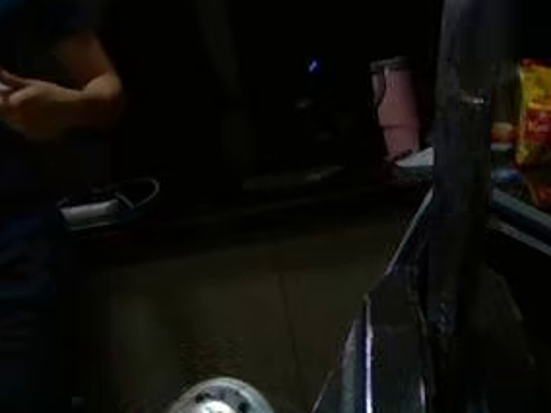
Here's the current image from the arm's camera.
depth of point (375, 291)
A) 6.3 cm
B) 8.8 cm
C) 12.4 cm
B) 8.8 cm
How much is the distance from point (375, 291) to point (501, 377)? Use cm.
1.7 cm
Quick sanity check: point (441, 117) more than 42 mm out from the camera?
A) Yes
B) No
A) Yes
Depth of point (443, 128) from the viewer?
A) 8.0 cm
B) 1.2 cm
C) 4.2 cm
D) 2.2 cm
A) 8.0 cm
